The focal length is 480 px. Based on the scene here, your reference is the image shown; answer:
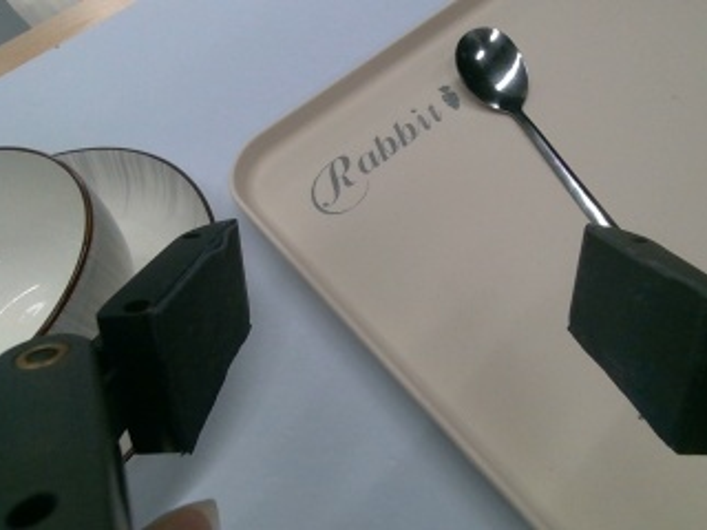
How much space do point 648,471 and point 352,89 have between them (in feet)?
0.746

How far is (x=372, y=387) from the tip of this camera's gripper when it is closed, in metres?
0.095

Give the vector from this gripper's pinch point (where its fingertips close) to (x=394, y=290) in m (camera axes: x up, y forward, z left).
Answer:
(-0.015, 0.097, -0.007)

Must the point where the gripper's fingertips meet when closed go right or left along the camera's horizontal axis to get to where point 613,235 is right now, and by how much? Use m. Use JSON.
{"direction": "right", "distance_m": 0.043}

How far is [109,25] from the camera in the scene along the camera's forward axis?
381 mm

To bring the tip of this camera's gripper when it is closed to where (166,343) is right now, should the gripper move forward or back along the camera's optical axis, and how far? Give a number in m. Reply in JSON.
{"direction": "back", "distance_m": 0.031}

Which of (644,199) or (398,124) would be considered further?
(398,124)

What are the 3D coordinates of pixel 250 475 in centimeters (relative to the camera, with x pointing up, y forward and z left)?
(-7.8, 17.8, 3.8)

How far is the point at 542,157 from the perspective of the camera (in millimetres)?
224

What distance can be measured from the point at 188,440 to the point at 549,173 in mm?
195

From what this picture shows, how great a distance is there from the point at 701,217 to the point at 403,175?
0.131 metres

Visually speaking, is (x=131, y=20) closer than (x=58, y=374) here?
No

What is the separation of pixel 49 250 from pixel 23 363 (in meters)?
0.149

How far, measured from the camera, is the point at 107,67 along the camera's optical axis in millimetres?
348

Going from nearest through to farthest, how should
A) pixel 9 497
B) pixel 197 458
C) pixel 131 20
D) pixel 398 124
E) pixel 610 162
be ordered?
pixel 9 497 → pixel 197 458 → pixel 610 162 → pixel 398 124 → pixel 131 20

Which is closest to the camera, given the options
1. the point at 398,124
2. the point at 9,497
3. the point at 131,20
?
the point at 9,497

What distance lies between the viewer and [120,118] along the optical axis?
313 mm

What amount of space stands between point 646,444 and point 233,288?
14.5 centimetres

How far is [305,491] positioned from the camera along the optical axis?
0.171 metres

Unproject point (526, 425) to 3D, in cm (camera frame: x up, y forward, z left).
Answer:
(-5.7, 16.6, -6.1)

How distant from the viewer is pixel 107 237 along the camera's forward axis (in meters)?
0.167

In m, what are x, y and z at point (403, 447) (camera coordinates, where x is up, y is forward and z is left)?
(-0.066, 0.173, -0.018)

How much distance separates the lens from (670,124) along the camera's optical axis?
0.219 m

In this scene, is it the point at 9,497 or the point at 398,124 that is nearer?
the point at 9,497

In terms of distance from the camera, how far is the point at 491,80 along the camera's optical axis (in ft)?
0.801

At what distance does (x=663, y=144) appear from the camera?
0.214 metres

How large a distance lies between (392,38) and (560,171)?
0.148m
